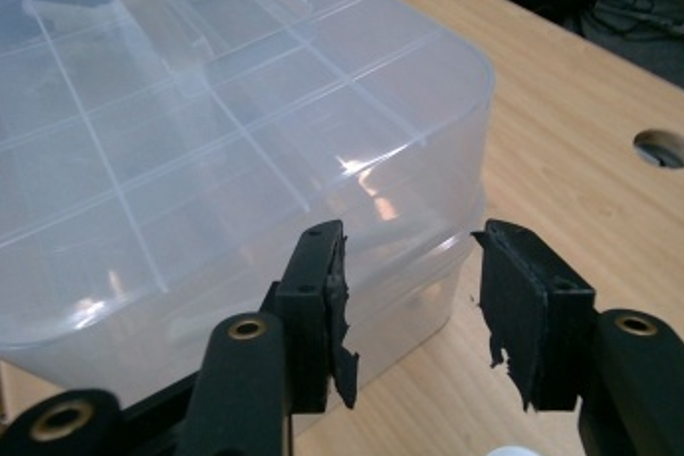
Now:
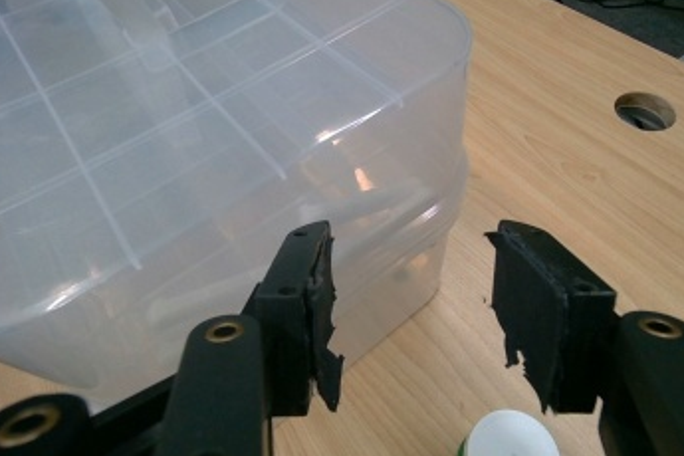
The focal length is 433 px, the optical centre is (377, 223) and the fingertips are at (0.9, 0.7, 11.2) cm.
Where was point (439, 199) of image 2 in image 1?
[456, 231]
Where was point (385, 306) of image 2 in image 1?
[397, 333]
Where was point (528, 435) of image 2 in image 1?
out of view
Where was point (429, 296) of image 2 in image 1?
[440, 324]
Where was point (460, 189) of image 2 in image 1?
[477, 220]
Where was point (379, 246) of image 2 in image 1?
[395, 275]
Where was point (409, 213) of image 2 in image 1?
[426, 243]
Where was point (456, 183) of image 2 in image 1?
[474, 215]
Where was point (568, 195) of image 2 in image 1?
[583, 229]
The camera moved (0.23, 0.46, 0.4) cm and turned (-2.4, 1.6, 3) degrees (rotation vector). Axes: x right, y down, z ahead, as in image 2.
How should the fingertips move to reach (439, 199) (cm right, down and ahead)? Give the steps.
In image 1: (456, 231)
Lens distortion: small
With the camera's turn undone = (456, 231) rotated by (2.4, -1.6, -3) degrees = (443, 209)
Shift in y = 209 − 199 = 10 px
Pixels from centre = 209 − 223 = -14 px
Depth = (focal length × move down − pixels from centre × move ahead) ÷ shift = (433 × 0.46 − (-14) × 0.4) ÷ 10 = (199.18 − (-5.6)) ÷ 10 = 204.78 ÷ 10 = 20.5 cm
Right of the camera = (x − centre x) × depth ÷ focal length = (439 − 377) × 20.5 ÷ 433 = 2.9 cm
Down from the camera = (y − centre y) × depth ÷ focal length = (199 − 223) × 20.5 ÷ 433 = -1.1 cm
Offset = (right, down, depth) − fingertips = (2.9, -1.1, 20.5) − (0.9, 0.7, 11.2) = (2.0, -1.8, 9.3) cm
Between the fingers? no
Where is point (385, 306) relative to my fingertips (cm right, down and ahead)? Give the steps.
In image 1: (397, 333)
Lens distortion: small
With the camera's turn undone = (397, 333) rotated by (2.4, -1.6, -3) degrees = (390, 313)
Shift in y = 313 − 306 = 7 px, too small to triangulate
Depth by eye ≈ 24.8 cm
Right of the camera = (x − centre x) × depth ÷ focal length = (385 − 377) × 24.8 ÷ 433 = 0.5 cm
Down from the camera = (y − centre y) × depth ÷ focal length = (306 − 223) × 24.8 ÷ 433 = 4.8 cm
Offset = (right, down, depth) − fingertips = (0.5, 4.8, 24.8) − (0.9, 0.7, 11.2) = (-0.4, 4.1, 13.6) cm
Between the fingers? no
